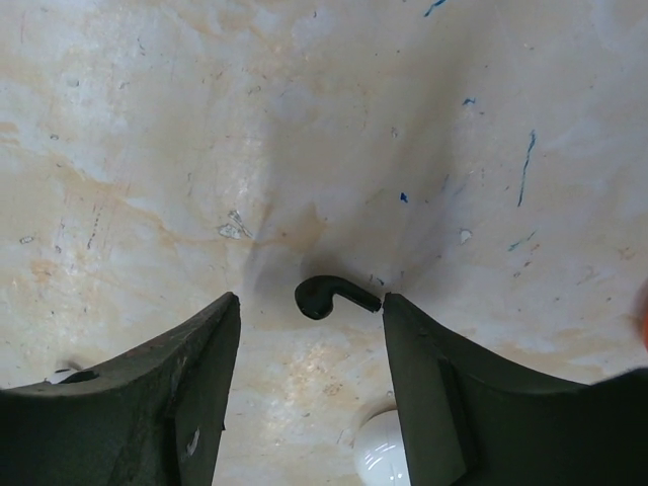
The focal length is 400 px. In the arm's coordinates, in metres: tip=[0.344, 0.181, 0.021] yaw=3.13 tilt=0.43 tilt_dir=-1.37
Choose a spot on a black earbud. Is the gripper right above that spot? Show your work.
Black earbud: pixel (314, 294)
Spot straight below the gripper: (314, 300)
Gap right in the image ≈ 0.000 m
Gap up in the image ≈ 0.002 m
Image right, in the arm's axes = (cos(yaw), sin(yaw)) = (cos(3.13), sin(3.13)) = (-1.000, 0.012)
Image up, in the arm's axes = (-sin(yaw), cos(yaw)) = (-0.012, -1.000)
Move = gap right · image right + gap up · image up = 0.000 · (-1.000, 0.012) + 0.002 · (-0.012, -1.000) = (0.000, -0.002) m
Goal = tip + move = (0.344, 0.181) + (0.000, -0.002) = (0.344, 0.179) m
Length of the move = √(0.000² + (-0.002)²) = 0.002 m
Lined up (within 0.02 m)? 0.002 < 0.02, so yes
